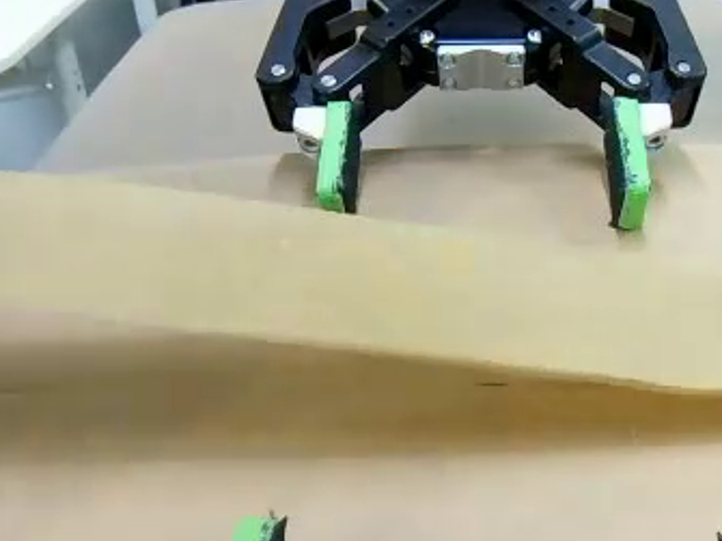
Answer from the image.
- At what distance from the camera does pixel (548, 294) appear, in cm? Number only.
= 20.2
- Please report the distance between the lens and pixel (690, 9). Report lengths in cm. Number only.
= 67.1
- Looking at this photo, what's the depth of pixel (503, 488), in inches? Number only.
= 6.4
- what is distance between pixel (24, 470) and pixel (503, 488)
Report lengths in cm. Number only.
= 11.8
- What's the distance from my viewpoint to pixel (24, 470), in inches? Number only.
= 7.1
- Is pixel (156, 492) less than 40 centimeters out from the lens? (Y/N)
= Y
